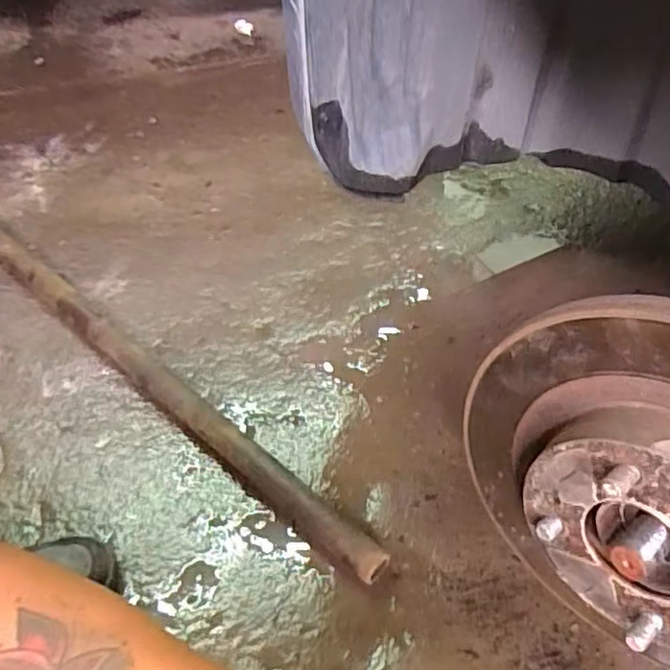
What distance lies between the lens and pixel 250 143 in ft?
3.946

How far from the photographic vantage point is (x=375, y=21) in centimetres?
48.9

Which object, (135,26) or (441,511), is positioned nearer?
(441,511)

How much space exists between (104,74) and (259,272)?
2.456 ft

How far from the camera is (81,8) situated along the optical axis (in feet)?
5.303

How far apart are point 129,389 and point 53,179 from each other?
0.500 metres

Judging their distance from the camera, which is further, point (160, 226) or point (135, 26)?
point (135, 26)

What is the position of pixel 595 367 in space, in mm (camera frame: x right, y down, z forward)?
(131, 16, 311)

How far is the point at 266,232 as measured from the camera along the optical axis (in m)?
1.028

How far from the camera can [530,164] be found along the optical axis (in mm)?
1131

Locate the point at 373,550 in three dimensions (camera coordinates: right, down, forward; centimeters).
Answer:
(3.9, 20.3, 61.9)

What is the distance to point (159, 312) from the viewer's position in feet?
2.963

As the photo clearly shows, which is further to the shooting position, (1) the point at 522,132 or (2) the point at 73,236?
(2) the point at 73,236

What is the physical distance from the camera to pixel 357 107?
512 millimetres

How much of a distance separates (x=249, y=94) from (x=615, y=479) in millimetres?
1214

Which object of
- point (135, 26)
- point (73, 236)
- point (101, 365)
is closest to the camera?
point (101, 365)

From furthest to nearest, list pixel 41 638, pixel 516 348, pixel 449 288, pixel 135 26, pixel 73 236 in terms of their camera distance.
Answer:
1. pixel 135 26
2. pixel 73 236
3. pixel 449 288
4. pixel 516 348
5. pixel 41 638

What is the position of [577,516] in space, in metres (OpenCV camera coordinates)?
(0.131, 0.098, 0.337)

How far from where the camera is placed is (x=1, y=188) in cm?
110.5

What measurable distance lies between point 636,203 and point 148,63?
1.064 metres

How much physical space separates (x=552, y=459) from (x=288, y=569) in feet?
1.258

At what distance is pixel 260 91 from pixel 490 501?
113.3 centimetres

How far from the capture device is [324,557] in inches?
25.14
